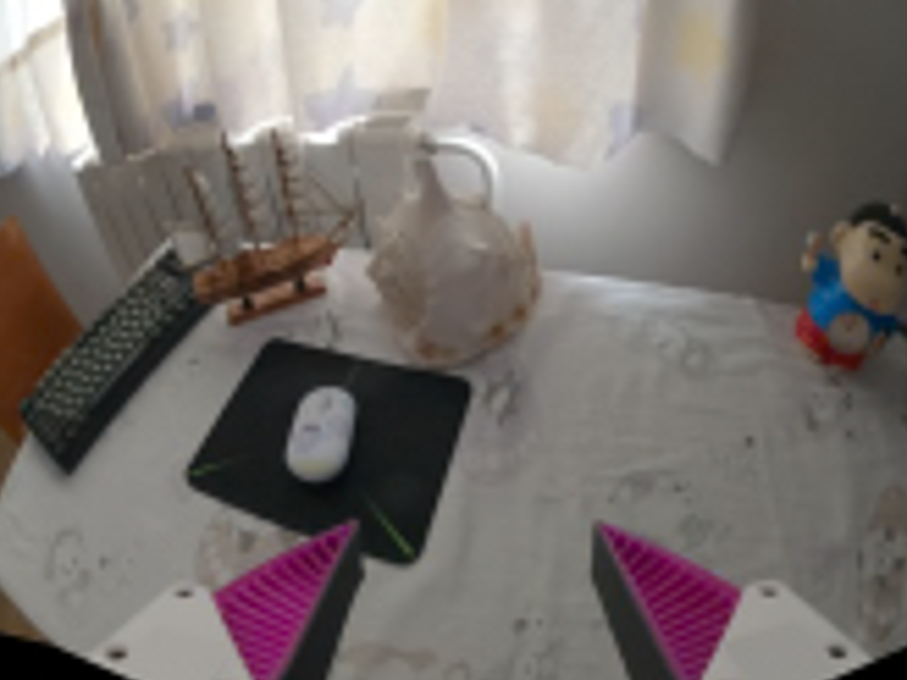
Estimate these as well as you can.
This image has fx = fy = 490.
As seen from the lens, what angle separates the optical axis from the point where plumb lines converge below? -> 43°
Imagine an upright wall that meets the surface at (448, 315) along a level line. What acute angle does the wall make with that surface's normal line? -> 75°
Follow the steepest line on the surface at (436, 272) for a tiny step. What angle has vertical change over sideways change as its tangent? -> 62°
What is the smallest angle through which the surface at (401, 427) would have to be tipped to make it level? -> 1°
